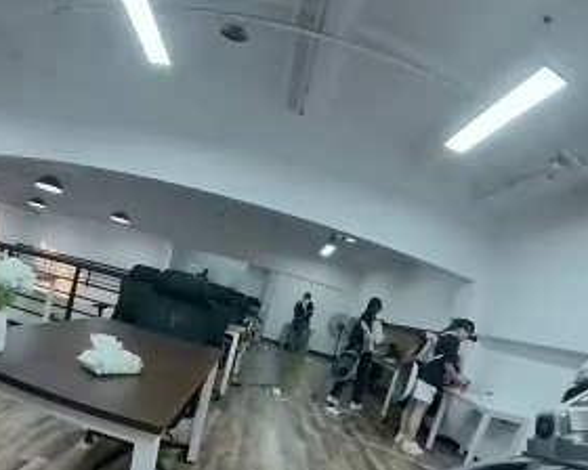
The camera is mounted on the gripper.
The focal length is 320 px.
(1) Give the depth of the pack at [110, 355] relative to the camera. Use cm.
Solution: 84.3 cm.
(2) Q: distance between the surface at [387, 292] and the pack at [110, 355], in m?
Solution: Roughly 5.280 m.
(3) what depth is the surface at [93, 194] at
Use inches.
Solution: The depth is 216.0 in.
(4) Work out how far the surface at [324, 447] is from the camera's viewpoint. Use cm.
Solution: 230.6 cm.
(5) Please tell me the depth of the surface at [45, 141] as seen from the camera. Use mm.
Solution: Approximately 3686 mm.
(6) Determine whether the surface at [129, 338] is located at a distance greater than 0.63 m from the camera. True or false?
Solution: True.
